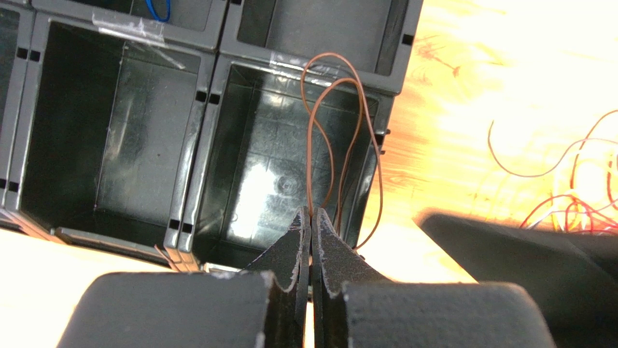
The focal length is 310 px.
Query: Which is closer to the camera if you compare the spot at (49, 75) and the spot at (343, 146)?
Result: the spot at (49, 75)
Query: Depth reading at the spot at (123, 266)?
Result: about 298 mm
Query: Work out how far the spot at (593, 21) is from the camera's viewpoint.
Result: about 276 mm
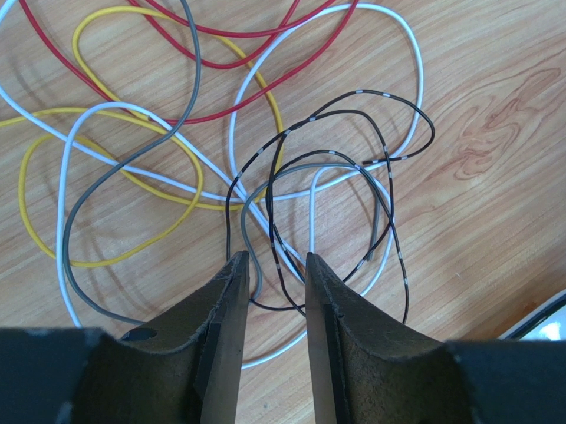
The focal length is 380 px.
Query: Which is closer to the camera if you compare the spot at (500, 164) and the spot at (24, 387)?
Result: the spot at (24, 387)
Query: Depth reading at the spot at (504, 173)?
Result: about 206 mm
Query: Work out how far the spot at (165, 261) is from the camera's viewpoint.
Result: about 165 mm
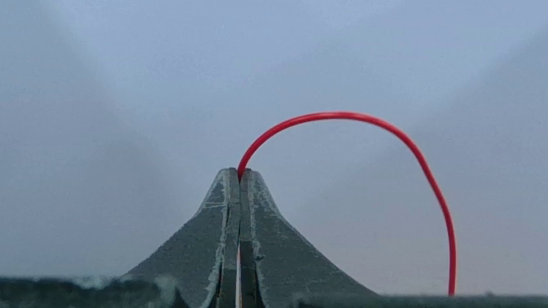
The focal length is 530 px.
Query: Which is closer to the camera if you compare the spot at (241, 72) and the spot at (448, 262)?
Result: the spot at (241, 72)
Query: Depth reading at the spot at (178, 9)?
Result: about 574 mm
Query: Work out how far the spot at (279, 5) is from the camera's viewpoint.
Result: about 601 mm
